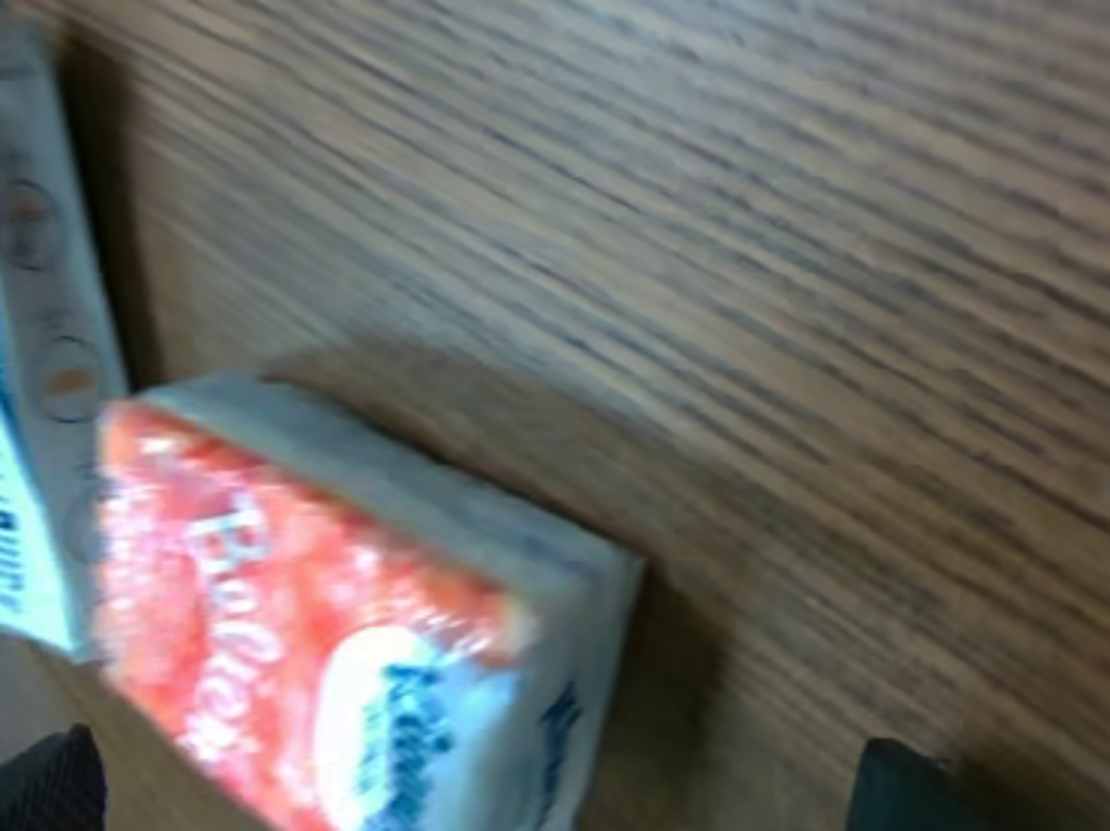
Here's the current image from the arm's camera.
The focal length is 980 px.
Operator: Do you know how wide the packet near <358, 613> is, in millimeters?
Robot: 71 millimeters
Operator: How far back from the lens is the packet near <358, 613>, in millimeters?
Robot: 109 millimeters
